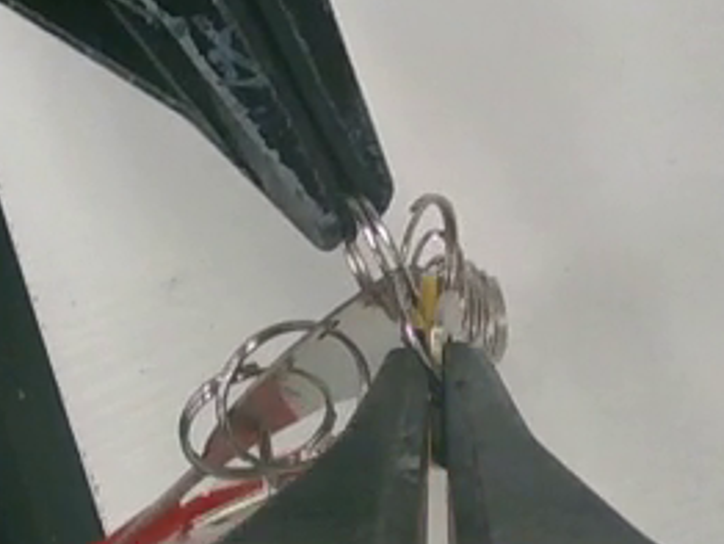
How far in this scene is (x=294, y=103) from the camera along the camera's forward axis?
5.41 inches

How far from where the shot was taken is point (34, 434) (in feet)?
1.122

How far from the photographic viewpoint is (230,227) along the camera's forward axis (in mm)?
356

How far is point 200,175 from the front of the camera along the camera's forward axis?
364 millimetres

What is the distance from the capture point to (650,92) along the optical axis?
36.0 cm

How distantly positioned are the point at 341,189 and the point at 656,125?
9.25 inches

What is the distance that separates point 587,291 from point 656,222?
33 mm

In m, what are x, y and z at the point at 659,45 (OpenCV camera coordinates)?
(0.103, -0.079, 0.365)

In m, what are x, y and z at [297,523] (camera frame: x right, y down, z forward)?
(-0.005, 0.020, 0.087)

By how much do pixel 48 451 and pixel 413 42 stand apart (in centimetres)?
17.9

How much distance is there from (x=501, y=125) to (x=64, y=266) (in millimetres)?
150

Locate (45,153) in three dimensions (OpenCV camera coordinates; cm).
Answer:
(-10.6, -4.0, 37.2)

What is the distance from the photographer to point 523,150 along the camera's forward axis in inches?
14.02

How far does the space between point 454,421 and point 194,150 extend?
0.268 metres

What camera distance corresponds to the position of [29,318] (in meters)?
0.356

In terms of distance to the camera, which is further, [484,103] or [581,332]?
[484,103]

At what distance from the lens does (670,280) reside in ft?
1.107

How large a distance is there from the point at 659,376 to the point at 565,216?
60 mm

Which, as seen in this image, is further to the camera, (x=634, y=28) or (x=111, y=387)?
(x=634, y=28)

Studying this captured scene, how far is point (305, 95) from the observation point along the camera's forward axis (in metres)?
0.138
